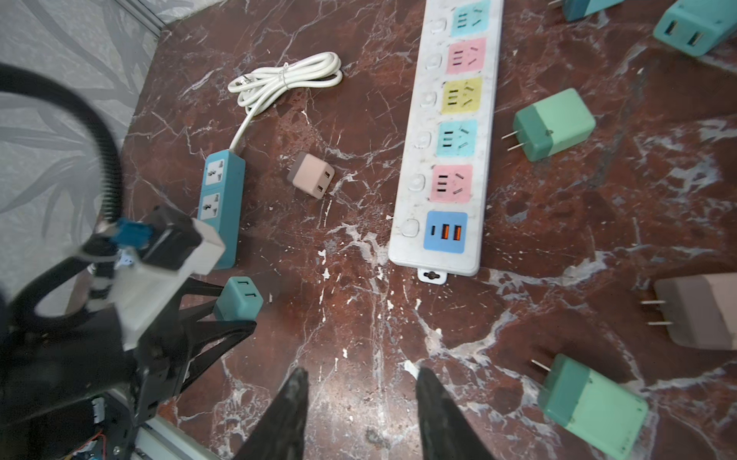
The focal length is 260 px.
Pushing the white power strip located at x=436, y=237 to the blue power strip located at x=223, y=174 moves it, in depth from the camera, farther
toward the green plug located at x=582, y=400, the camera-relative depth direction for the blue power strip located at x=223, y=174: closer
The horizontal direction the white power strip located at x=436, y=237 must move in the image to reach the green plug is right.
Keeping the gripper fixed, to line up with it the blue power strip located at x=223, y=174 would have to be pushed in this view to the right.
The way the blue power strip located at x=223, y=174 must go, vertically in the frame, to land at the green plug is down.
